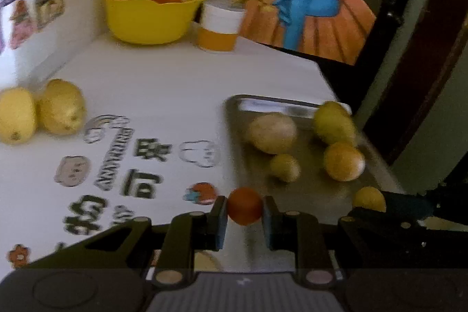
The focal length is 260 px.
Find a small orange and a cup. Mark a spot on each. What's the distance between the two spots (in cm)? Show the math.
Small orange: pixel (244, 204), depth ≈ 13.9 cm
Cup: pixel (221, 20), depth ≈ 43.5 cm
Gap in the image plane ≈ 26.0 cm
Depth gap = 43.5 - 13.9 = 29.6 cm
Distance = sqrt(gap in the image plane^2 + depth gap^2) = sqrt(26.0^2 + 29.6^2) = 39.4 cm
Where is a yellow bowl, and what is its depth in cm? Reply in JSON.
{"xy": [137, 20], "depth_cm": 37.1}
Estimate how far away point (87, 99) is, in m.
0.284
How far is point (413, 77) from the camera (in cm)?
80.4
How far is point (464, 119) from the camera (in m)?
0.556
